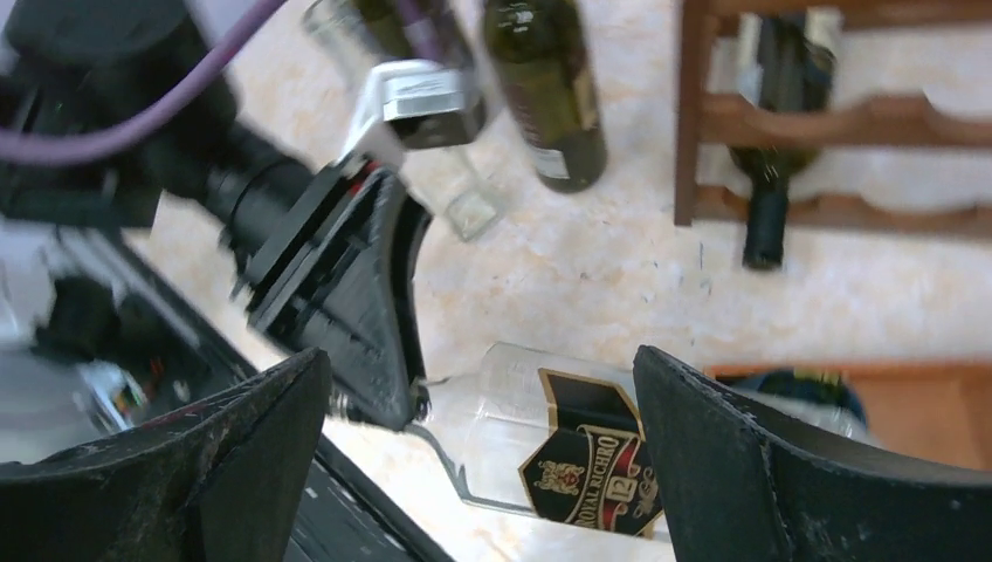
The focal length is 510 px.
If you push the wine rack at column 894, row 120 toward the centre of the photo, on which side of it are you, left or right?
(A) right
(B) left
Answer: A
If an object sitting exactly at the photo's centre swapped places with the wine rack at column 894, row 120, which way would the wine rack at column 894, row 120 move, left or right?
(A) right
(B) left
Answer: B
